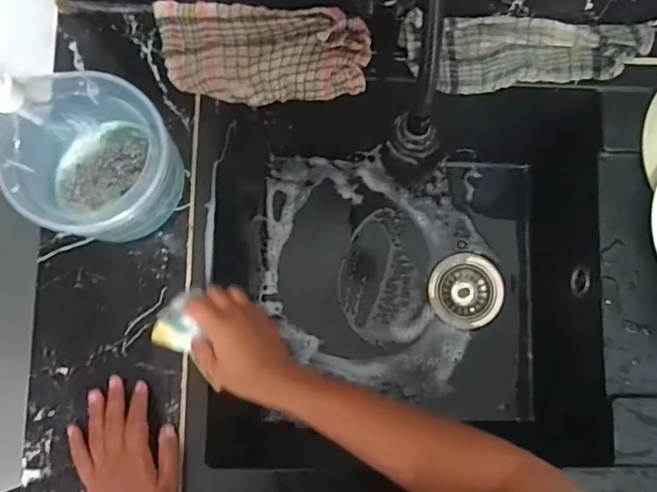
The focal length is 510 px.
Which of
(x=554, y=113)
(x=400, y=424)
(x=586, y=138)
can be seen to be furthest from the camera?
(x=554, y=113)

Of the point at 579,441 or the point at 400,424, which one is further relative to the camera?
the point at 579,441

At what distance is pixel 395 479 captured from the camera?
1.370ft

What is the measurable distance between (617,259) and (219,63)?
49.4 cm

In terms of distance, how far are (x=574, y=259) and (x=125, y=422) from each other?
545 millimetres

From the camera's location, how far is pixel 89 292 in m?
0.566

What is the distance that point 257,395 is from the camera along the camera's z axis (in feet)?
1.580

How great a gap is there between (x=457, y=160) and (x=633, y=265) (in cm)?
31.0

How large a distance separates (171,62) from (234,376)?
0.351 m

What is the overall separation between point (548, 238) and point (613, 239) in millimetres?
144

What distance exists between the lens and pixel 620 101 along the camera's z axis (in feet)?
1.907

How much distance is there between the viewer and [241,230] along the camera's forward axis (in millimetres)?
728

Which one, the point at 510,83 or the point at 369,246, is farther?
the point at 369,246

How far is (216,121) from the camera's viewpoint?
60.3 centimetres

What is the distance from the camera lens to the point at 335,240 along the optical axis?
0.749 m

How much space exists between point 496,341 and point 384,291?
540mm

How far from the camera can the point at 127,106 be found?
52.8cm

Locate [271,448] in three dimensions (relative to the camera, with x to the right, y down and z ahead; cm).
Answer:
(-6.8, 24.8, 60.5)

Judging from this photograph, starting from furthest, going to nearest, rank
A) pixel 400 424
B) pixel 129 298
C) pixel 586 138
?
pixel 586 138, pixel 129 298, pixel 400 424

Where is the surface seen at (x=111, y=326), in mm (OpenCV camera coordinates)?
(-225, 88, 557)

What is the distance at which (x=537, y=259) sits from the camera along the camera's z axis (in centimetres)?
71.7

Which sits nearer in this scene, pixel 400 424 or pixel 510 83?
pixel 400 424

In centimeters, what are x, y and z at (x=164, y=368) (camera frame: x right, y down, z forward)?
(-17.1, 13.3, 55.1)
